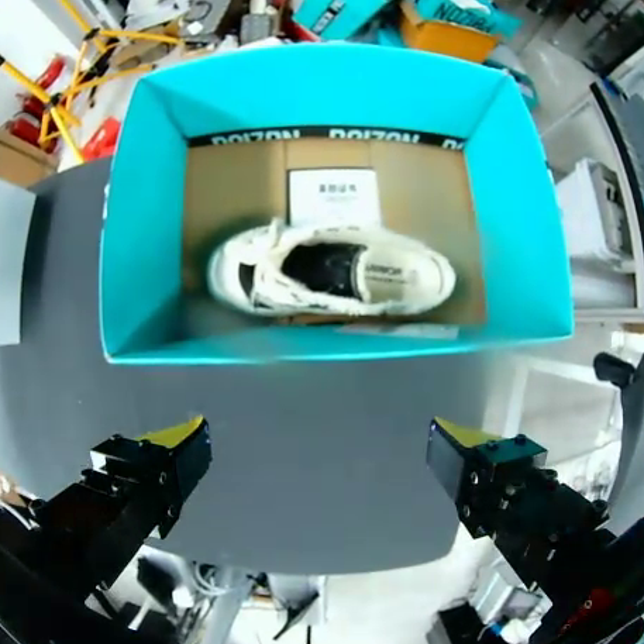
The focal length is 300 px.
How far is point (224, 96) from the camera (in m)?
0.25
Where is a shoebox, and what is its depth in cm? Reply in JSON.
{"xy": [206, 158], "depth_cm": 33.6}
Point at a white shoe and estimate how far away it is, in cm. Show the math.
Pixel: (272, 271)
Edges: (332, 227), (332, 313)
Size in the image = 313 - 227 = 86 px
True size ~ 7.8 cm
Depth = focal length * true size / size in the image = 300 * 7.8 / 86 = 27.2 cm
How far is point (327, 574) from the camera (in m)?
0.35
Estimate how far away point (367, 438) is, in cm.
35.0
